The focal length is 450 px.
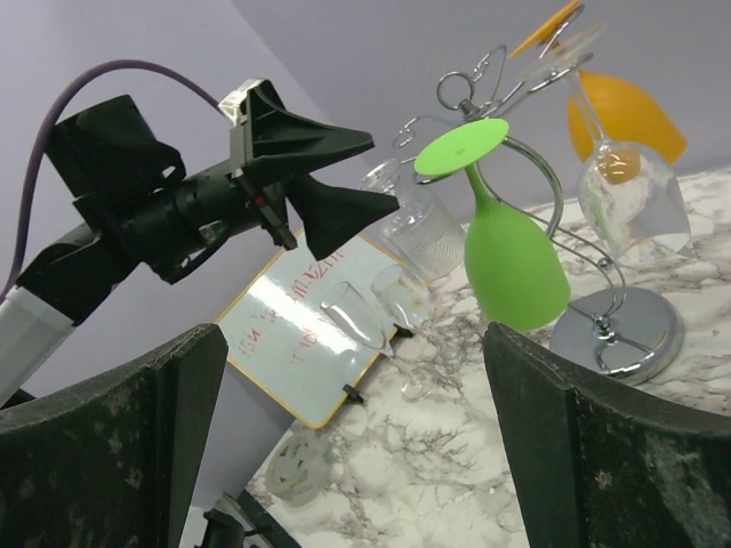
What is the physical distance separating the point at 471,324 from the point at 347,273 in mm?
263

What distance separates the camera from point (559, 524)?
0.09 m

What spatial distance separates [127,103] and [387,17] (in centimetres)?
57.5

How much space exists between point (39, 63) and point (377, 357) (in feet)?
2.50

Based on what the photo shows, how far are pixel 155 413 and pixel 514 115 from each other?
78.8 cm

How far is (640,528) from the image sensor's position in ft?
0.22

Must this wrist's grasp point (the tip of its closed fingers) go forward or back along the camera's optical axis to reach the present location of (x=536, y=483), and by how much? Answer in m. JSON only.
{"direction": "back", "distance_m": 0.046}

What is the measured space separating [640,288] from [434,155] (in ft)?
1.17

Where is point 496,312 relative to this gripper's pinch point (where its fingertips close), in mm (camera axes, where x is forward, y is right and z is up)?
(215, 109, -9)

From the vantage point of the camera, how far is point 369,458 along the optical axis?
0.66 meters

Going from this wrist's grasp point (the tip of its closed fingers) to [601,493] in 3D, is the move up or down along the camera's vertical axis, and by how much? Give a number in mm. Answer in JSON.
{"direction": "down", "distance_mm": 17}

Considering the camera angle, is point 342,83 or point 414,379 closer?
point 414,379

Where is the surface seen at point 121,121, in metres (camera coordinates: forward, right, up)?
(0.312, -0.174, 0.110)

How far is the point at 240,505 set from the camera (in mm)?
792

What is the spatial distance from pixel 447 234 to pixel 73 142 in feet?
1.01

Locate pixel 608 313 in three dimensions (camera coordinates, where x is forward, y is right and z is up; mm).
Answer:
(511, 275, -42)

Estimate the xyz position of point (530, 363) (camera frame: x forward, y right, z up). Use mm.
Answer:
(106, 38, -20)

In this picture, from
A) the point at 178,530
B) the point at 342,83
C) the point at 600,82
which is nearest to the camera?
the point at 178,530

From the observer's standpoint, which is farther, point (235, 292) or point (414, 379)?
point (235, 292)

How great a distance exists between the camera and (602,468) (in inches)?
2.89

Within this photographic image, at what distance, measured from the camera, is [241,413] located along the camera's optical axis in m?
0.88

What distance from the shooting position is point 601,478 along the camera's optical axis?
0.07 metres

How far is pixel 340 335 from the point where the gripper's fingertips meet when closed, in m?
0.68

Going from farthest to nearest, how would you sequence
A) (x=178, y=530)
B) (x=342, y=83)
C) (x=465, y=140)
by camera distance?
(x=342, y=83) > (x=465, y=140) > (x=178, y=530)

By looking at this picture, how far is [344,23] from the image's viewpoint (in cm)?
81.2

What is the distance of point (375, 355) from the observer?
0.81 metres

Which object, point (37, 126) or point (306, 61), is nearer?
point (37, 126)
